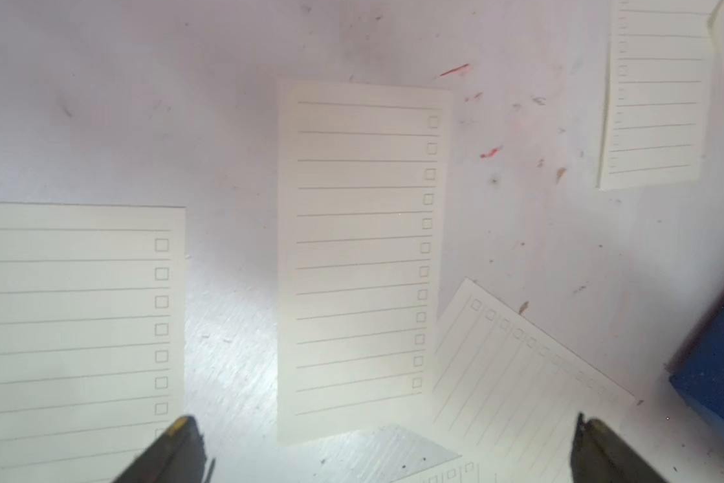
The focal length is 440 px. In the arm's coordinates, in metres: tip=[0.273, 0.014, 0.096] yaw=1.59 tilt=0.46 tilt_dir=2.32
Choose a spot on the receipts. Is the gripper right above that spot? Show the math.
Receipts: at (358, 259)
Going straight down, the gripper lands at: (309, 294)
Gap right in the image ≈ 0.020 m
Gap up in the image ≈ 0.012 m
Image right, in the arm's axes = (cos(yaw), sin(yaw)) = (cos(1.59), sin(1.59)) = (-0.019, 1.000)
Image up, in the arm's axes = (-sin(yaw), cos(yaw)) = (-1.000, -0.019)
Move = gap right * image right + gap up * image up = 0.020 * (-0.019, 1.000) + 0.012 * (-1.000, -0.019) = (-0.012, 0.020) m
New position = tip + move = (0.273, 0.014) + (-0.012, 0.020) = (0.261, 0.034) m
Length of the move = sqrt((-0.012)^2 + 0.020^2) = 0.023 m
Lined up (within 0.02 m)? 0.023 >= 0.02, so no
